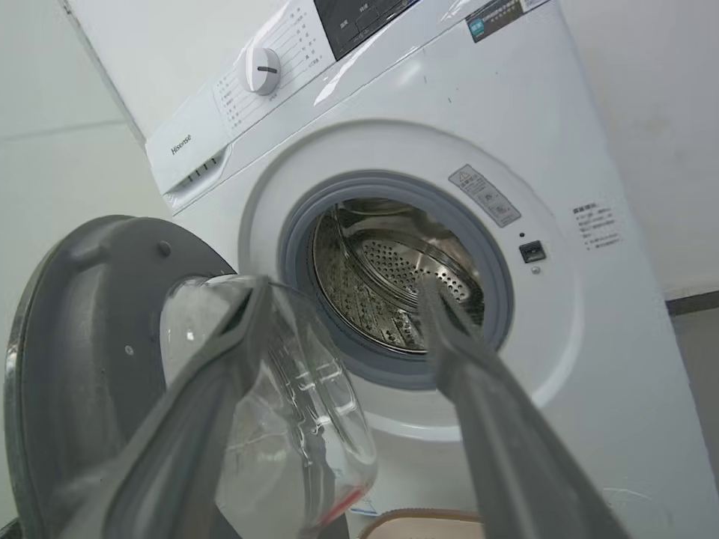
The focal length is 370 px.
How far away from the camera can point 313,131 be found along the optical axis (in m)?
0.447

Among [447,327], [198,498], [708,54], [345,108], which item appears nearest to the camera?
[198,498]

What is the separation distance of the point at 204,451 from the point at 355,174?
1.420ft

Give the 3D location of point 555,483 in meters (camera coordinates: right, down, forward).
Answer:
(0.032, 0.035, 0.061)

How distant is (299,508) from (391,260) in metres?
0.696

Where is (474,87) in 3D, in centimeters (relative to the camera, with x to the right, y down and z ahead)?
(11.0, -17.6, 35.7)

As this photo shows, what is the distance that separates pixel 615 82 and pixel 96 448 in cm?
102.1

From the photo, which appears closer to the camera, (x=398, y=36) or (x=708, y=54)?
(x=398, y=36)

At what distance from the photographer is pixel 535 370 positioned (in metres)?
0.478

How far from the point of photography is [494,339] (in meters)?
0.478

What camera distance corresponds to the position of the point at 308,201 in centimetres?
51.5

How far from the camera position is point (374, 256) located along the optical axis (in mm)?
958

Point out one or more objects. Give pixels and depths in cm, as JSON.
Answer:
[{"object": "door", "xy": [86, 337], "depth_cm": 22.2}]

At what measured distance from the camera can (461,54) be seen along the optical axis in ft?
1.151

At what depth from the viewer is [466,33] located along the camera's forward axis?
34.2 centimetres

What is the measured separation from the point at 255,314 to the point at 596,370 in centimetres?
46.0

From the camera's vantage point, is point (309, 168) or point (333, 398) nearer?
point (333, 398)

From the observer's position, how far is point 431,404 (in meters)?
0.580
